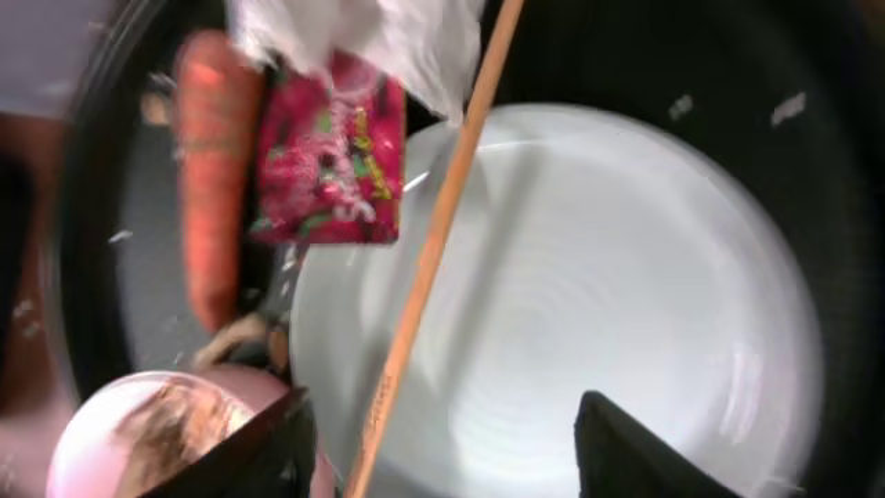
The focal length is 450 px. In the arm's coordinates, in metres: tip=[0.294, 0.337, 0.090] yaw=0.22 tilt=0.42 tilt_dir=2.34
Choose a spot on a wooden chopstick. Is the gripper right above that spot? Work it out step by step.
Wooden chopstick: at (429, 263)
Spot straight below the gripper: (490, 316)
Gap right in the image ≈ -0.020 m
Gap up in the image ≈ 0.024 m
Image right, in the arm's axes = (cos(yaw), sin(yaw)) = (cos(0.22), sin(0.22)) = (0.976, 0.218)
Image up, in the arm's axes = (-sin(yaw), cos(yaw)) = (-0.218, 0.976)
Move = gap right × image right + gap up × image up = -0.020 × (0.976, 0.218) + 0.024 × (-0.218, 0.976) = (-0.025, 0.019) m
Goal = tip + move = (0.294, 0.337) + (-0.025, 0.019) = (0.269, 0.356) m
Length of the move = √((-0.025)² + 0.019²) = 0.031 m
Lined up (within 0.02 m)? 0.031 ≥ 0.02, so no
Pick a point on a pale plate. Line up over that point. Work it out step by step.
Pale plate: at (622, 277)
Spot straight below the gripper: (490, 316)
Gap right in the image ≈ 0.051 m
Gap up in the image ≈ 0.018 m
Image right, in the arm's axes = (cos(yaw), sin(yaw)) = (cos(0.22), sin(0.22)) = (0.976, 0.218)
Image up, in the arm's axes = (-sin(yaw), cos(yaw)) = (-0.218, 0.976)
Move = gap right × image right + gap up × image up = 0.051 × (0.976, 0.218) + 0.018 × (-0.218, 0.976) = (0.046, 0.029) m
Goal = tip + move = (0.294, 0.337) + (0.046, 0.029) = (0.340, 0.366) m
Length of the move = √(0.046² + 0.029²) = 0.054 m
Lined up before moving (within 0.02 m)? 0.054 ≥ 0.02, so no
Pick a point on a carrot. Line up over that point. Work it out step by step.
Carrot: at (213, 180)
Spot straight below the gripper: (490, 316)
Gap right in the image ≈ -0.113 m
Gap up in the image ≈ 0.056 m
Image right, in the arm's axes = (cos(yaw), sin(yaw)) = (cos(0.22), sin(0.22)) = (0.976, 0.218)
Image up, in the arm's axes = (-sin(yaw), cos(yaw)) = (-0.218, 0.976)
Move = gap right × image right + gap up × image up = -0.113 × (0.976, 0.218) + 0.056 × (-0.218, 0.976) = (-0.122, 0.030) m
Goal = tip + move = (0.294, 0.337) + (-0.122, 0.030) = (0.172, 0.367) m
Length of the move = √((-0.122)² + 0.030²) = 0.126 m
Lined up before moving (within 0.02 m)? 0.126 ≥ 0.02, so no
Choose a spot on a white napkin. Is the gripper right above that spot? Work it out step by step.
White napkin: at (374, 33)
Spot straight below the gripper: (490, 316)
Gap right in the image ≈ -0.039 m
Gap up in the image ≈ 0.106 m
Image right, in the arm's axes = (cos(yaw), sin(yaw)) = (cos(0.22), sin(0.22)) = (0.976, 0.218)
Image up, in the arm's axes = (-sin(yaw), cos(yaw)) = (-0.218, 0.976)
Move = gap right × image right + gap up × image up = -0.039 × (0.976, 0.218) + 0.106 × (-0.218, 0.976) = (-0.061, 0.095) m
Goal = tip + move = (0.294, 0.337) + (-0.061, 0.095) = (0.233, 0.432) m
Length of the move = √((-0.061)² + 0.095²) = 0.113 m
Lined up (within 0.02 m)? 0.113 ≥ 0.02, so no
